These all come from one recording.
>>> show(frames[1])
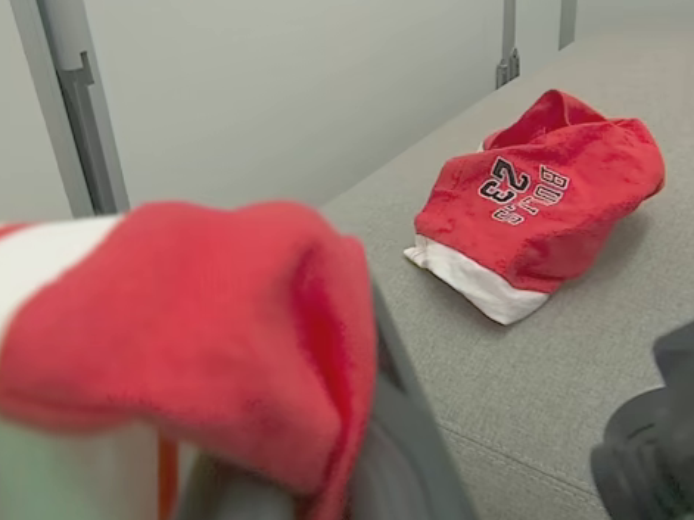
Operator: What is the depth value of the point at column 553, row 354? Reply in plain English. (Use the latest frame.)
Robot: About 47.1 centimeters from the camera.
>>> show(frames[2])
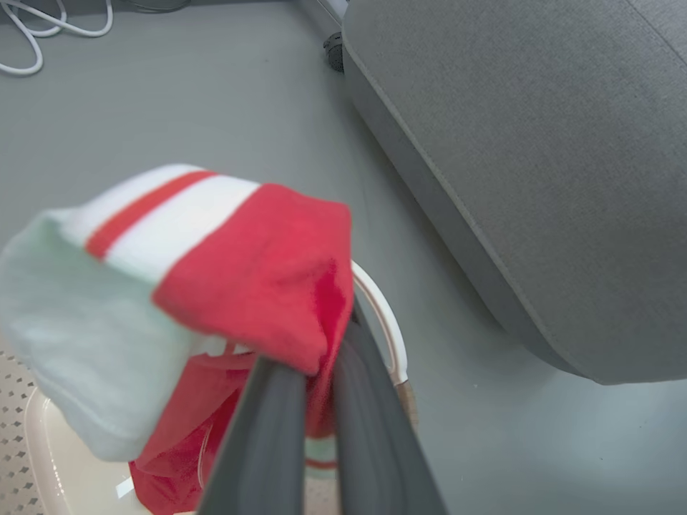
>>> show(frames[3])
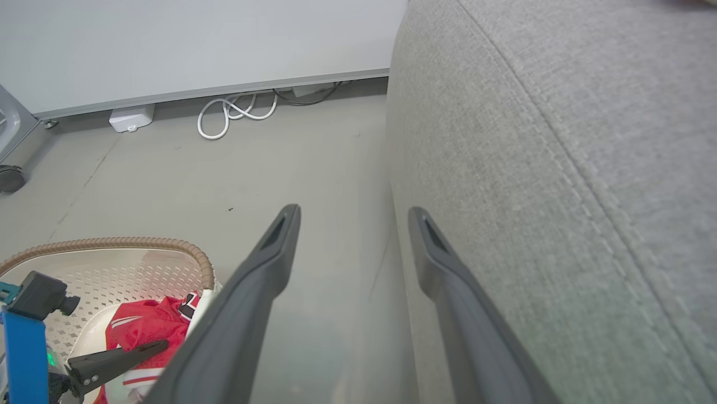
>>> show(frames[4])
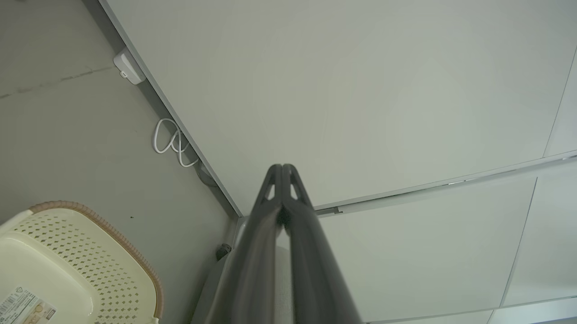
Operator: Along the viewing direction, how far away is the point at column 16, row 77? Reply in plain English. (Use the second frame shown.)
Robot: Maybe 40.8 centimeters.
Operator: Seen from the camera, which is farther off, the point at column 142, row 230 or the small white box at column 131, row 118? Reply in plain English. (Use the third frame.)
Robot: That's the small white box at column 131, row 118.
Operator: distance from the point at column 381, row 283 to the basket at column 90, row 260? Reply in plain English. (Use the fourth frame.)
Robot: About 129.1 centimeters apart.
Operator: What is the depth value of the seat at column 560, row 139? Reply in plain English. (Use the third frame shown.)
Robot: 10.4 centimeters.
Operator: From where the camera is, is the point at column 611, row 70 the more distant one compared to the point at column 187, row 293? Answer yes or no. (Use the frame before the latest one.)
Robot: No
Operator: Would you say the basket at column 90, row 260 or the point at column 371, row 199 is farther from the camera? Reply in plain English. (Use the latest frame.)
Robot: Farther: the point at column 371, row 199
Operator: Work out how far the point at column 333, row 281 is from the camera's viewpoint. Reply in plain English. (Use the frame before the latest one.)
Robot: The point at column 333, row 281 sits about 42.2 centimeters away.
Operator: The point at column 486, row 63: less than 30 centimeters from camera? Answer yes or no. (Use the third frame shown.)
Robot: Yes
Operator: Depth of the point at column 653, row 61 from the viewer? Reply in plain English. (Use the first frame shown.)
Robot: Looks like 96.9 centimeters.
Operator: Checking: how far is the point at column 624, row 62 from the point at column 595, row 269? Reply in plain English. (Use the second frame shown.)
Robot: Roughly 16.5 centimeters.
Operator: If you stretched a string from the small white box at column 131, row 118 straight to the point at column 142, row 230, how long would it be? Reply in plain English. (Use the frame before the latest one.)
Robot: That's roughly 35.5 centimeters.
